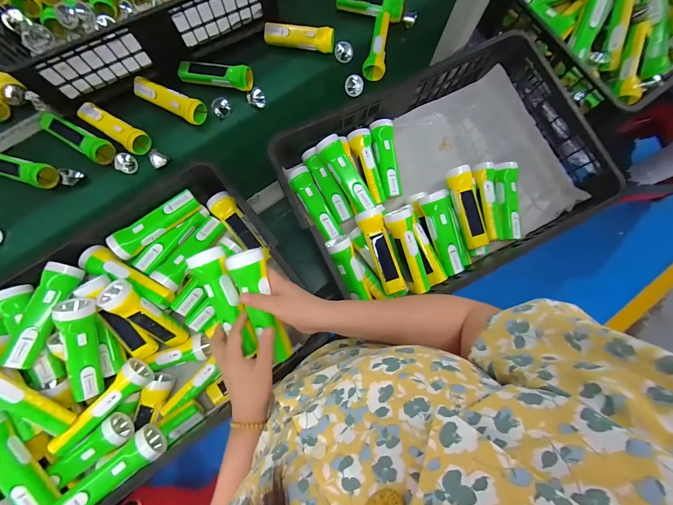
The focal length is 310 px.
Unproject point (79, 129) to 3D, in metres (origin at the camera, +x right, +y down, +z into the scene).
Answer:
(-0.581, -0.277, 0.691)

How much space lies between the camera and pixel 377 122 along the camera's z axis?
703 millimetres

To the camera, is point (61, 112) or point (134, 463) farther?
point (61, 112)

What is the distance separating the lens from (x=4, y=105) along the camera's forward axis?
71.0 centimetres

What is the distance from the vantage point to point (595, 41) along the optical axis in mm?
784

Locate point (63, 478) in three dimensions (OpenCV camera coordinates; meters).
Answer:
(-0.456, 0.377, 0.511)

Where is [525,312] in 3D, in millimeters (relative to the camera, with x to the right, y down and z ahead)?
(177, 56, 285)

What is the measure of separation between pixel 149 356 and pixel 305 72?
2.515 feet

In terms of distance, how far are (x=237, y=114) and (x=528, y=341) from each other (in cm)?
75.9

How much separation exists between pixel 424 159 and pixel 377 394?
65.0 centimetres

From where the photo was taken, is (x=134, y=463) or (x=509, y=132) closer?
(x=134, y=463)

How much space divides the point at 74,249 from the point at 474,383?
26.23 inches

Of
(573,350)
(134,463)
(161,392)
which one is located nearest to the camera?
(573,350)

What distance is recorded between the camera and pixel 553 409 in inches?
7.60

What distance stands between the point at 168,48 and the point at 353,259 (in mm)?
648

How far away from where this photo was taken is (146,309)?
1.785ft

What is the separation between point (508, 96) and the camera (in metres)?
0.73

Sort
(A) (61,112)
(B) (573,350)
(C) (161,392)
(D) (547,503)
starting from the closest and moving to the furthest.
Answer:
1. (D) (547,503)
2. (B) (573,350)
3. (C) (161,392)
4. (A) (61,112)

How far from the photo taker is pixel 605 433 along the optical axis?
172 millimetres

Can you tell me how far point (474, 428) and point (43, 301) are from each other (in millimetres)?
659

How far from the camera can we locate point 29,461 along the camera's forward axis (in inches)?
19.05

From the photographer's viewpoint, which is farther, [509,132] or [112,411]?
[509,132]

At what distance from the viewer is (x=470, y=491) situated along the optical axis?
18.2 cm
